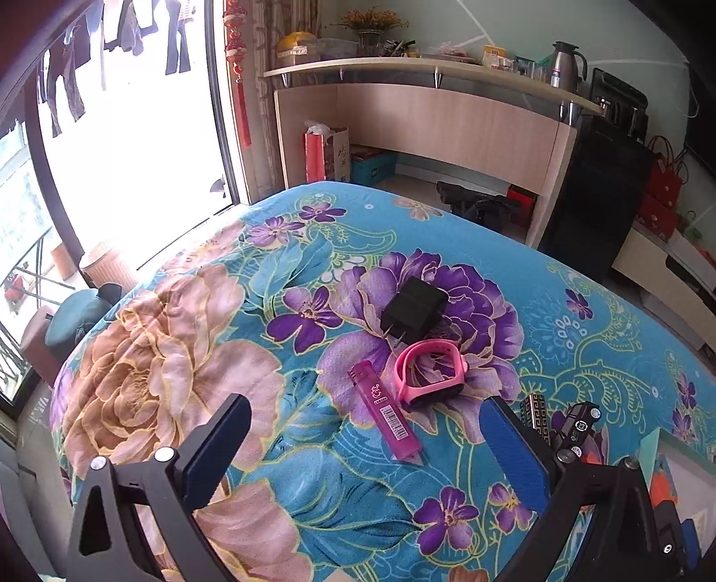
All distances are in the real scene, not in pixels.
Prompt: how far between the spot at column 239, row 141 and the spot at column 190, row 219
Response: 60.6 centimetres

Prompt: Which is at a greater distance from the camera, the spot at column 566, row 219 or the spot at column 455, row 380?
Response: the spot at column 566, row 219

Prompt: What's the z-distance of the spot at column 239, row 141 from the camera?
Response: 106.2 centimetres

Prompt: Which is further into the scene, the spot at column 190, row 219 or the spot at column 188, row 412?
Response: the spot at column 190, row 219

Prompt: What's the distance from my viewpoint to the spot at column 528, row 195?
Response: 110.5 centimetres

Prompt: If you stretched a string from the spot at column 566, row 219 straight to the spot at column 528, row 195, how long would it be?
Response: 28.9 centimetres

Prompt: How far away from the viewer does the spot at column 339, row 507 sit?
Response: 14.3 centimetres

Prompt: How much distance lies between the spot at column 339, row 507 and the spot at column 188, row 412, point to point?
Response: 13.8 centimetres

